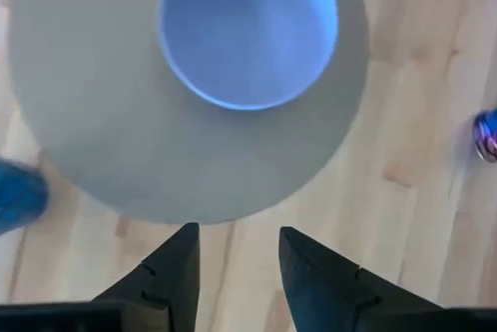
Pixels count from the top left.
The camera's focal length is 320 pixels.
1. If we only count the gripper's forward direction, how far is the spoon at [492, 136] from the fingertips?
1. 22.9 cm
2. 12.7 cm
1.
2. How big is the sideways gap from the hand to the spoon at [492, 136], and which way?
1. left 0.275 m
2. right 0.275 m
2.
